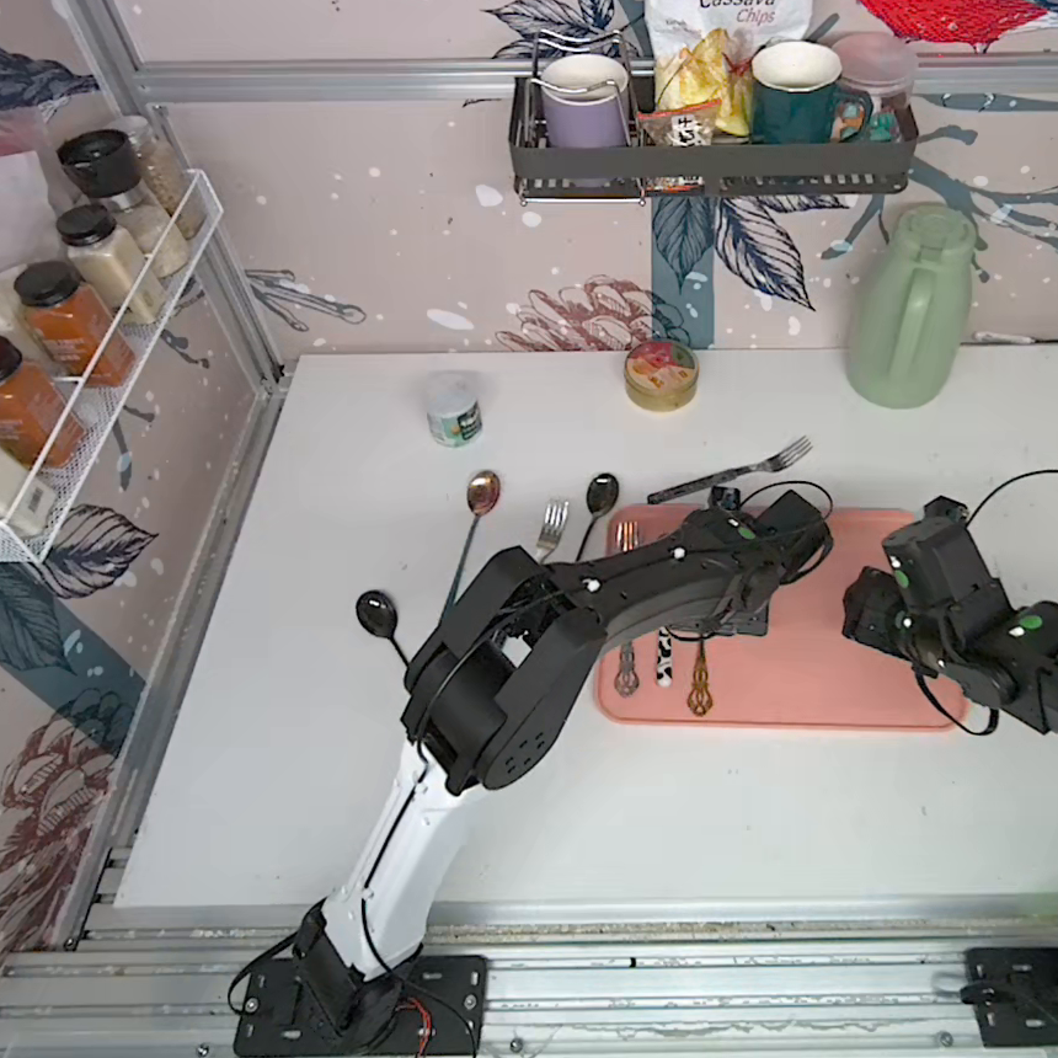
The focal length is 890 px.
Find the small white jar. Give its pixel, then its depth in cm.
(452, 400), 111.1 cm
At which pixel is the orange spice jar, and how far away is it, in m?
(28, 413), 0.675 m
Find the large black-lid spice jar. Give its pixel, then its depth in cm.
(102, 163), 79.6 cm
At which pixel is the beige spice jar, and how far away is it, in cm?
(101, 257), 77.0 cm
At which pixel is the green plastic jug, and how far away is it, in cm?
(904, 335), 103.1 cm
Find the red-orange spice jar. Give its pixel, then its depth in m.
(74, 330), 0.722 m
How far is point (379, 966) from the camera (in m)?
0.621
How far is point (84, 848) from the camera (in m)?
0.874
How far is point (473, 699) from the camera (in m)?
0.559
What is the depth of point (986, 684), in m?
0.619
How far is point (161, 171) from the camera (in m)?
0.861
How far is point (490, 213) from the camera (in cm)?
112.4
